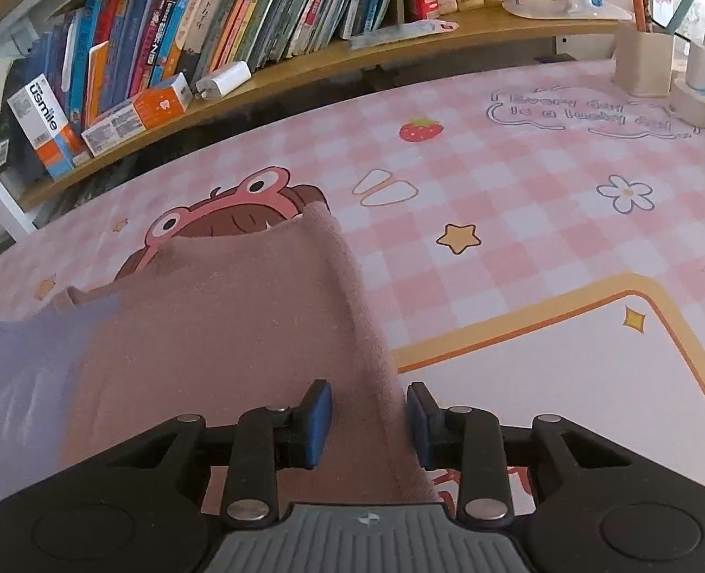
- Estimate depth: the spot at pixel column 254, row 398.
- The depth is 6.5 inches.
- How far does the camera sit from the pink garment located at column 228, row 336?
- Close to 7.5 inches.
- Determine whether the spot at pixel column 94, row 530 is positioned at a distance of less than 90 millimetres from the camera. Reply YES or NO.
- YES
